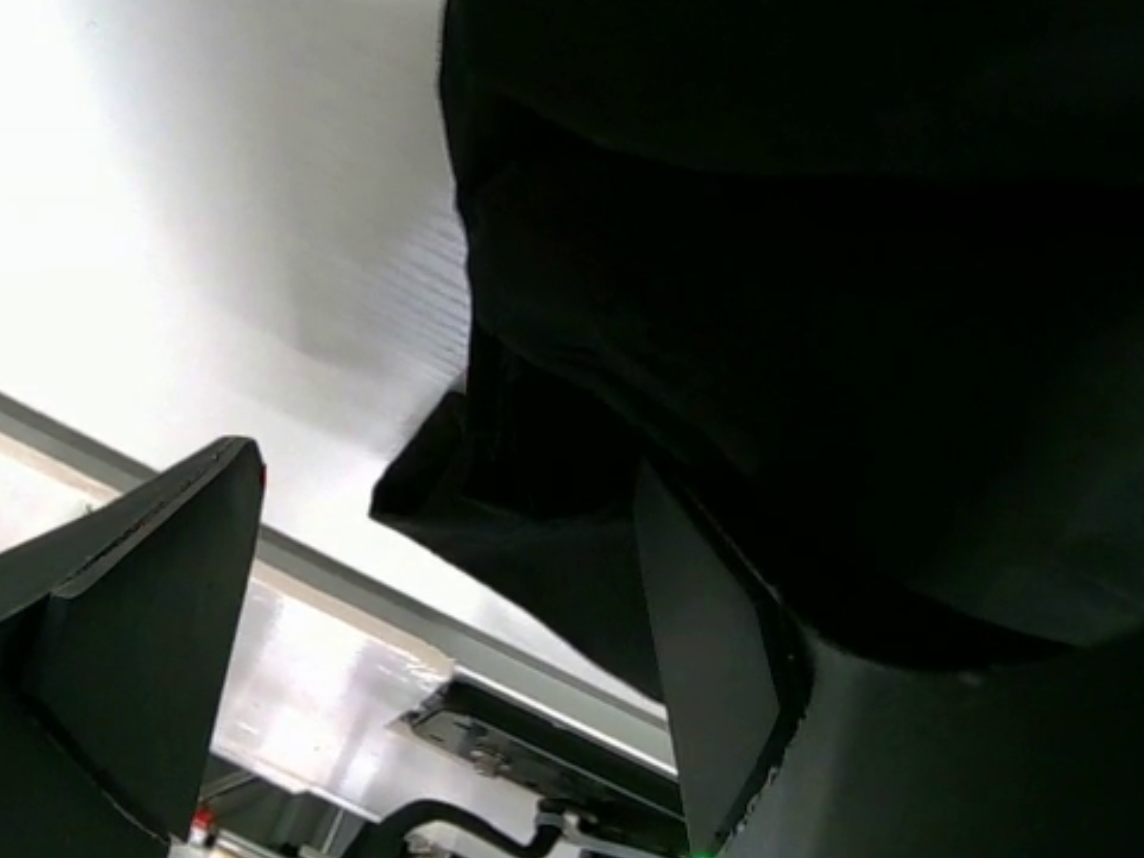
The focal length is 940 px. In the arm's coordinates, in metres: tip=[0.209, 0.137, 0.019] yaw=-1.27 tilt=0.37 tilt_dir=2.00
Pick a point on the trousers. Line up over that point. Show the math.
Trousers: at (852, 136)
Spot straight below the gripper: (458, 428)
Error right in the picture ≈ 0.040 m
Error up in the picture ≈ 0.075 m
Picture right, in the arm's axes = (cos(yaw), sin(yaw)) = (cos(-1.27), sin(-1.27)) = (0.296, -0.955)
Picture up, in the arm's axes = (-sin(yaw), cos(yaw)) = (0.955, 0.296)
Move = error right × picture right + error up × picture up = 0.040 × (0.296, -0.955) + 0.075 × (0.955, 0.296) = (0.083, -0.016) m
New position = tip + move = (0.209, 0.137) + (0.083, -0.016) = (0.292, 0.121) m
Distance to move = √(0.083² + (-0.016)²) = 0.085 m
Lined up to begin with (within 0.02 m)? 0.085 ≥ 0.02, so no
